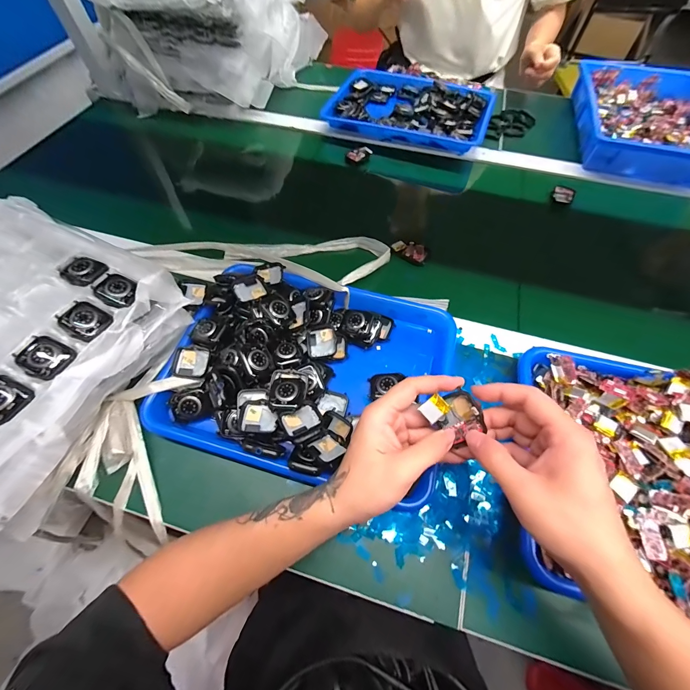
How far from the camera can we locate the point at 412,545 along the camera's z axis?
1.044ft

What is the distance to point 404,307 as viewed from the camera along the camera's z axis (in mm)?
429

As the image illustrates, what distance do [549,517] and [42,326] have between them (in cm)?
48.1

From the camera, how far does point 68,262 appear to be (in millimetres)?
372

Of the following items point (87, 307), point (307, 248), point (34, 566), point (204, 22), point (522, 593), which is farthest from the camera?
point (34, 566)

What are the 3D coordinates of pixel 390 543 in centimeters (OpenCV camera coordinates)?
(4.6, 20.2, 31.9)

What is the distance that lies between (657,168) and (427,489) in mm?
707

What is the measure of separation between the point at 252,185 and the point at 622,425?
91.5 cm

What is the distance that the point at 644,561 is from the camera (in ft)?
0.86

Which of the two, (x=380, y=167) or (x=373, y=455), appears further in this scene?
(x=380, y=167)

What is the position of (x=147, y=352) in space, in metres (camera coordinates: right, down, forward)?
(-0.234, 0.009, 0.372)

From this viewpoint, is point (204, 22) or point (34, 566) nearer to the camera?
point (204, 22)

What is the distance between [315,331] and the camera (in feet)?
1.34

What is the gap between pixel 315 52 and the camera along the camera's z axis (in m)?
0.82

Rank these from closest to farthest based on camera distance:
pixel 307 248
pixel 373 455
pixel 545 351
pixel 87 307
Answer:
pixel 373 455
pixel 87 307
pixel 545 351
pixel 307 248

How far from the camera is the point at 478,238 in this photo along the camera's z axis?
1128 millimetres

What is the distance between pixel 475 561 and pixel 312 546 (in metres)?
0.17

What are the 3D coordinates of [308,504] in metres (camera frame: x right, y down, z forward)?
(-0.029, 0.130, 0.255)

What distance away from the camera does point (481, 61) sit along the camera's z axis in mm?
780

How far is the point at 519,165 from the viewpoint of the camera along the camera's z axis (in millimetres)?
623

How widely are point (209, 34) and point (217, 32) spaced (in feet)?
0.06

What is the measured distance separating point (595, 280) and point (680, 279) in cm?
48.3

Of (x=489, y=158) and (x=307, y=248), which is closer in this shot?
(x=307, y=248)
